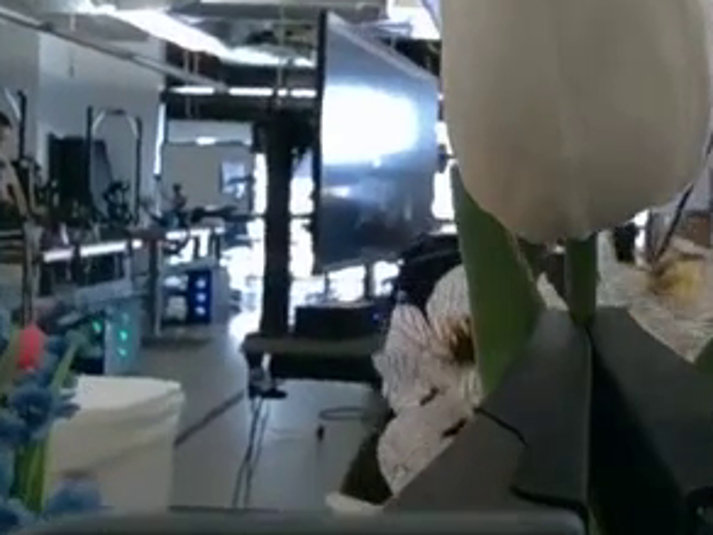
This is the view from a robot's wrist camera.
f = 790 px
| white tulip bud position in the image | 570,8 |
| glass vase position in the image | glass vase not visible |
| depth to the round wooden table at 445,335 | round wooden table not visible |
